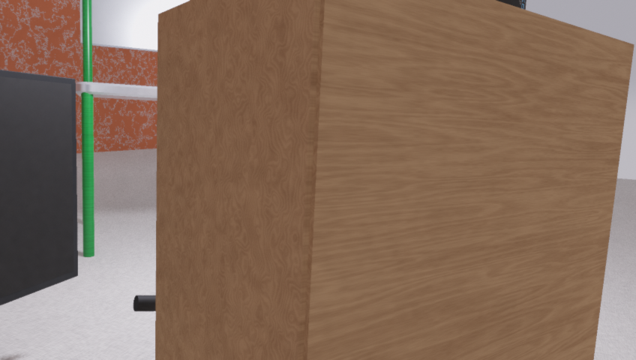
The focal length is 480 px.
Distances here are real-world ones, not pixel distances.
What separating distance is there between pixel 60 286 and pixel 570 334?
1.015m

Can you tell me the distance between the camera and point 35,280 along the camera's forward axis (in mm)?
715

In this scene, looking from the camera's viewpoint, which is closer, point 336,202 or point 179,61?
point 336,202

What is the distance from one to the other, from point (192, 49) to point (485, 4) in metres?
0.215

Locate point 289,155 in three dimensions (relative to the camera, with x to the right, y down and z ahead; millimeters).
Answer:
(-16, -14, 267)

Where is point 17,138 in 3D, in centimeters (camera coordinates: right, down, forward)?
(-41.5, -5.7, 66.6)

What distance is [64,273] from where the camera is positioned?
767 millimetres

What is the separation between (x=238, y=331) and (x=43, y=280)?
1.786ft

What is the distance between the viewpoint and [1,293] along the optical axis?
66.2cm

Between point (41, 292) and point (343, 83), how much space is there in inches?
40.11

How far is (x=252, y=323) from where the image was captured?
30.9 cm

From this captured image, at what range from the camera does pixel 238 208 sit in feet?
1.048

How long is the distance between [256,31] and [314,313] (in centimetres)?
16.9

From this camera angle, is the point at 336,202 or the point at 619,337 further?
the point at 619,337

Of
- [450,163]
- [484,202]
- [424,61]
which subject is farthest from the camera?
[484,202]

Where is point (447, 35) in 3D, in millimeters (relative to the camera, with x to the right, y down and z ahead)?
(81, -90, 301)

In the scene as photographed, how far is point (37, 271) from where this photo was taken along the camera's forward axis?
0.717 m

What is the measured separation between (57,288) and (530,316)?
0.998 meters

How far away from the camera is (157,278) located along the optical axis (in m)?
0.459

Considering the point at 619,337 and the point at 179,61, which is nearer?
the point at 179,61

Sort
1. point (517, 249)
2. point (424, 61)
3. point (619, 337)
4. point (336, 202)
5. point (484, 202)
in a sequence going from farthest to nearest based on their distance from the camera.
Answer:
1. point (619, 337)
2. point (517, 249)
3. point (484, 202)
4. point (424, 61)
5. point (336, 202)

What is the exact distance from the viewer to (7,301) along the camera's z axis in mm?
674

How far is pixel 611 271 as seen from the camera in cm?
140.1
